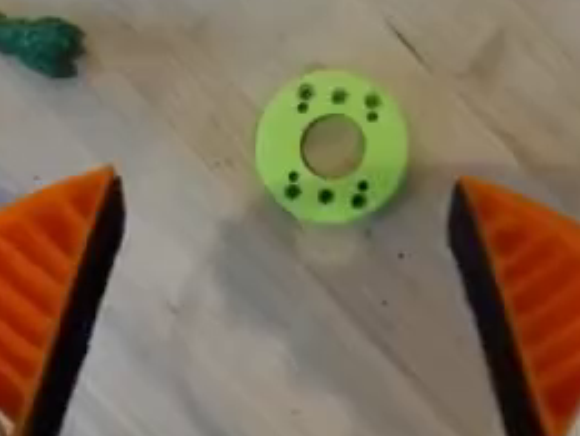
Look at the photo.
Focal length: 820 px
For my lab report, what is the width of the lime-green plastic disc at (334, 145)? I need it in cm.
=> 8.8 cm.
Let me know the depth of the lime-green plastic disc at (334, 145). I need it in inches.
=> 19.2 in.
